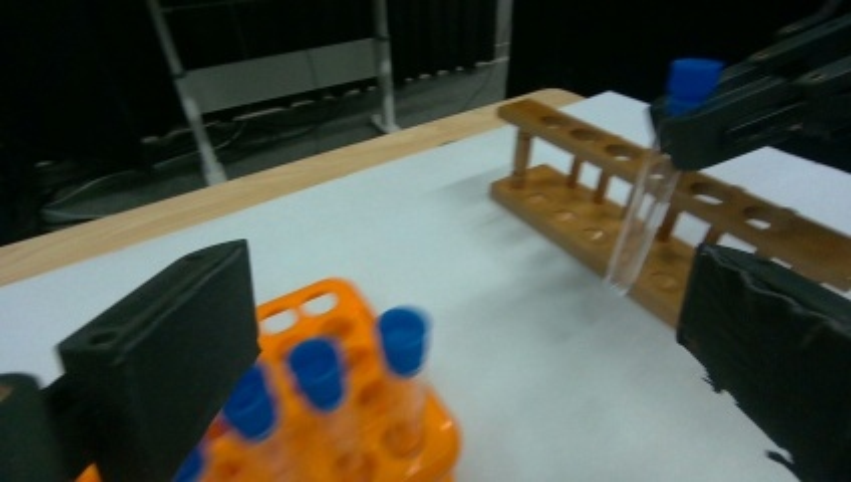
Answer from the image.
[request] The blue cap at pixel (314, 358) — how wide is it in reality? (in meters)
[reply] Roughly 0.012 meters.
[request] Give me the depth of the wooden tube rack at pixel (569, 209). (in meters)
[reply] About 0.355 meters from the camera.
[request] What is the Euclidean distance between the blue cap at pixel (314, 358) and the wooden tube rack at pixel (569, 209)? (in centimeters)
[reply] Somewhere around 28.1 centimeters.
